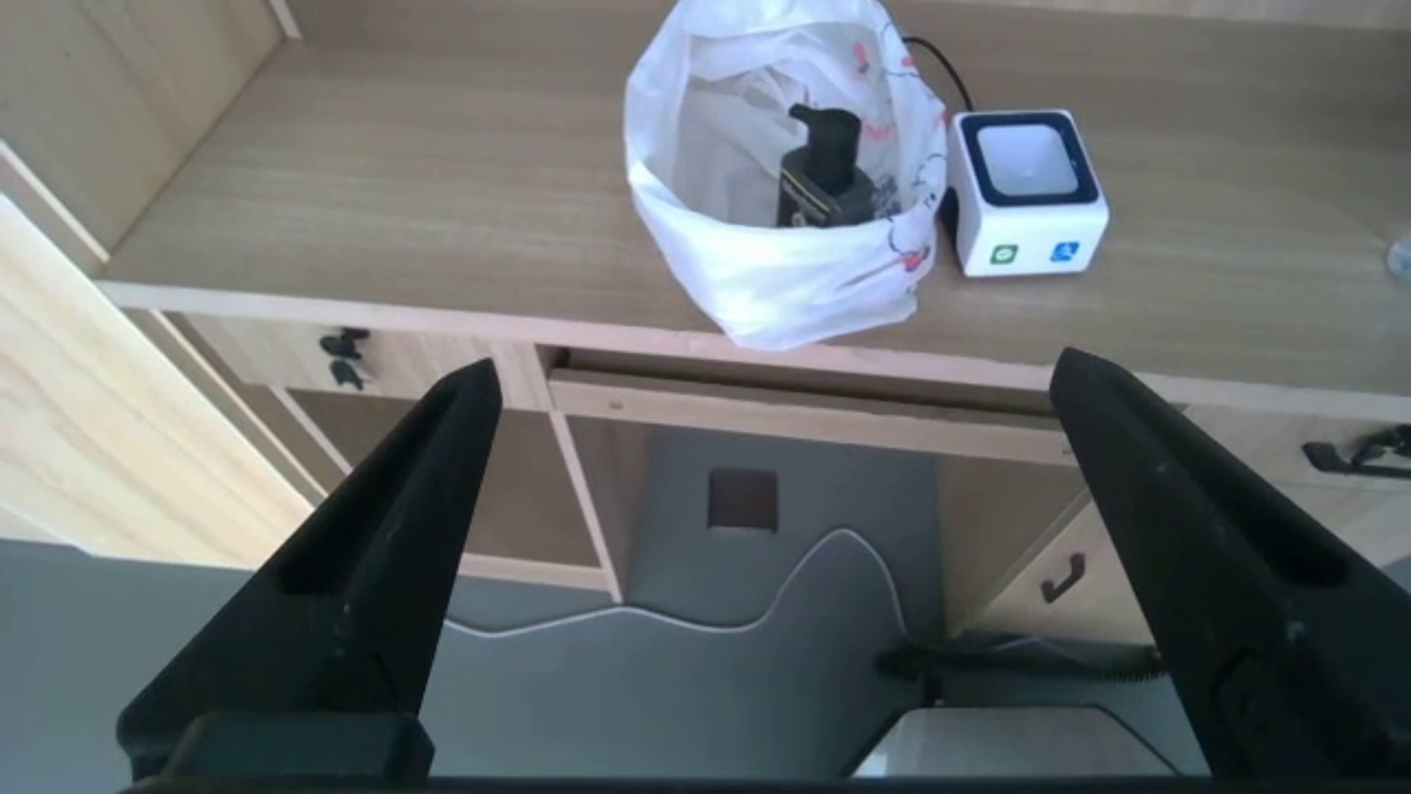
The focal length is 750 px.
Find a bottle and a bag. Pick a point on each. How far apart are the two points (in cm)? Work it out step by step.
Bottle: pixel (825, 186), depth ≈ 44.9 cm
Bag: pixel (790, 287), depth ≈ 44.3 cm
Offset across the image ≈ 6.7 cm
Depth offset = 44.9 - 44.3 = 0.6 cm
Total distance = √(offset across the image² + depth offset²) = √(6.7² + 0.6²) = 6.7 cm
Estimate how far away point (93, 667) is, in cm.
109.0
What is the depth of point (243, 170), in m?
0.60
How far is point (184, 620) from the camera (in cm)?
113.3
